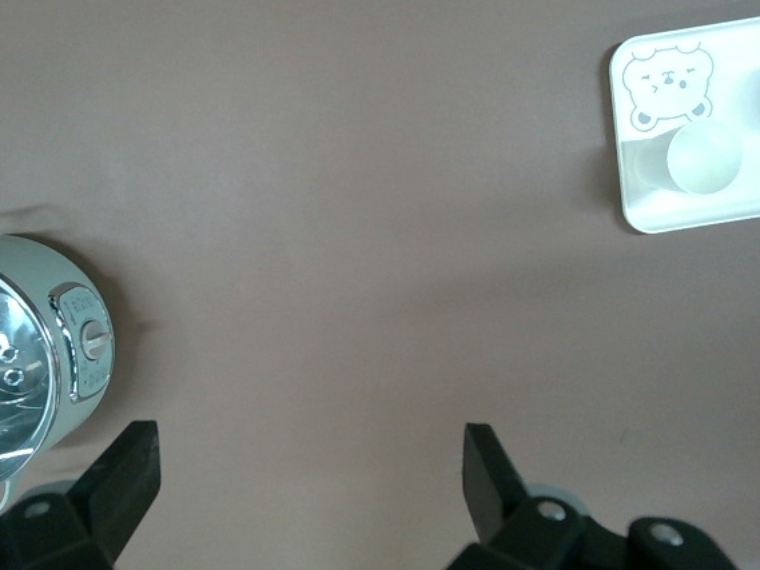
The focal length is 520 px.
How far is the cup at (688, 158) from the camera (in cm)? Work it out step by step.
Actual span ≈ 6.9 cm
Endpoints: (688, 124), (688, 192)
Span in the image = 192 - 124 = 68 px
Distance from the camera = focal length × actual span / span in the image = 520 × 6.9 / 68 = 52.8 cm
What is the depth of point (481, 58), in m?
0.58
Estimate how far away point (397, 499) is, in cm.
63.8
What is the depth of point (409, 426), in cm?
62.8
